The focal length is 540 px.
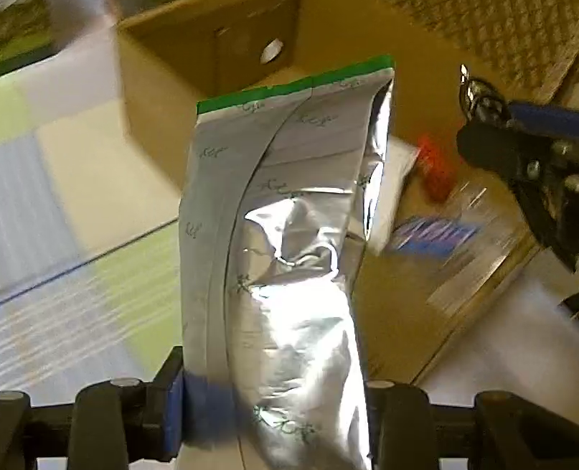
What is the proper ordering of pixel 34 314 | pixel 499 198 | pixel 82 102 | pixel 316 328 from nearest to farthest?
pixel 316 328, pixel 34 314, pixel 499 198, pixel 82 102

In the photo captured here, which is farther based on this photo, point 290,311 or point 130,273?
point 130,273

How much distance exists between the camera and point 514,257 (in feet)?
0.957

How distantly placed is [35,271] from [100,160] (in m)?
0.127

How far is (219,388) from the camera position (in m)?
0.122

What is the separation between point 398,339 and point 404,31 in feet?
0.912

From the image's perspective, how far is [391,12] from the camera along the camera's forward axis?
1.446 feet

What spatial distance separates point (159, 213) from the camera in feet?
1.435

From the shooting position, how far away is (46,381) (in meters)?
0.337

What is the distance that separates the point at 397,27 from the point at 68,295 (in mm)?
357

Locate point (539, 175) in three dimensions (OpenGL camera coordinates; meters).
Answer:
(0.086, 0.020, -0.169)

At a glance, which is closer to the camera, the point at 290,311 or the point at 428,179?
the point at 290,311

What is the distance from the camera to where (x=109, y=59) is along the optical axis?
0.554 meters

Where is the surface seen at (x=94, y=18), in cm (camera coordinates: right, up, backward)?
(-24.2, 27.3, -60.2)

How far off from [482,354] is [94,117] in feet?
1.360

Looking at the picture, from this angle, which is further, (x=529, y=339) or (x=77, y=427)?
(x=529, y=339)

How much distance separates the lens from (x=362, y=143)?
0.133 m

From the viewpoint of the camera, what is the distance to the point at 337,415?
0.109 meters

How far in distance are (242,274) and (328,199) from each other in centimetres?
2.7

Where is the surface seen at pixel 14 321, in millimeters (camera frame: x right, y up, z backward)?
(-204, -65, -360)

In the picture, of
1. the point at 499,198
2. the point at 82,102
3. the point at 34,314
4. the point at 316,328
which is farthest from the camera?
the point at 82,102

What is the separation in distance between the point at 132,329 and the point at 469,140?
27.3 centimetres

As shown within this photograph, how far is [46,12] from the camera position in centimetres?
50.1
